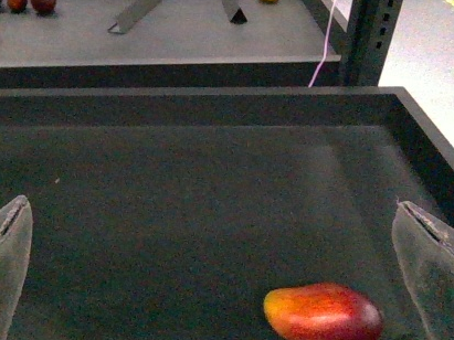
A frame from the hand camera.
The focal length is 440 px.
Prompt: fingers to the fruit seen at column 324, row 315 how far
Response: 432 millimeters

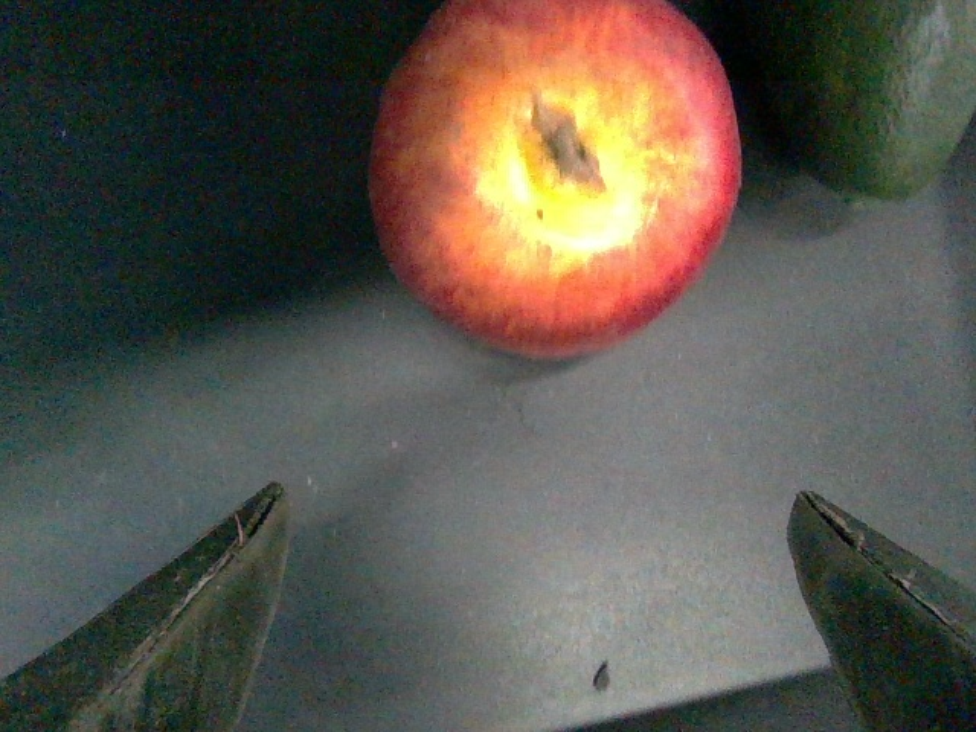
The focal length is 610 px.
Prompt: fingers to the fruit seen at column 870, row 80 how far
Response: 115 millimeters

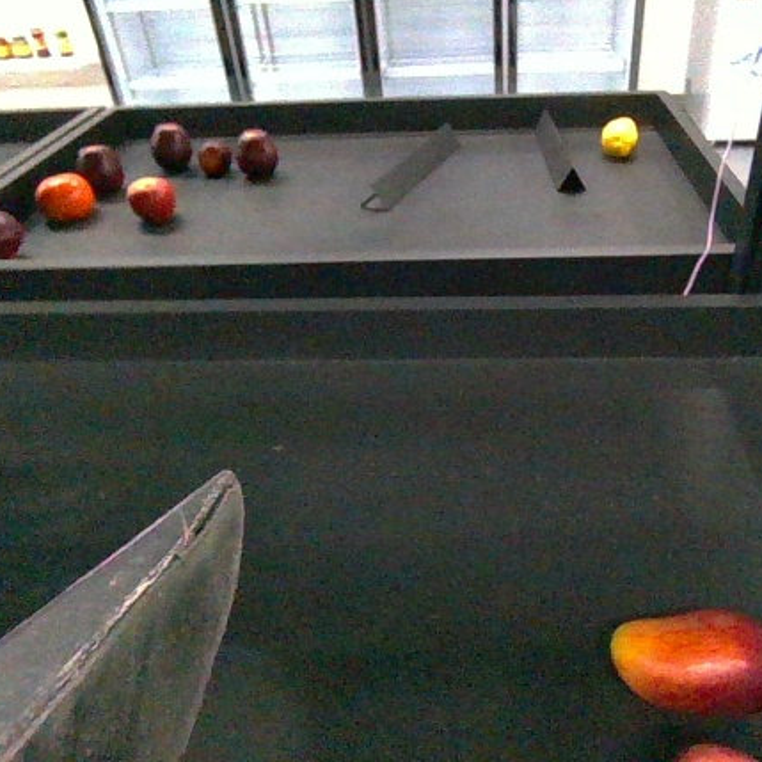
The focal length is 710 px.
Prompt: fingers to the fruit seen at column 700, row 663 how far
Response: 430 millimeters

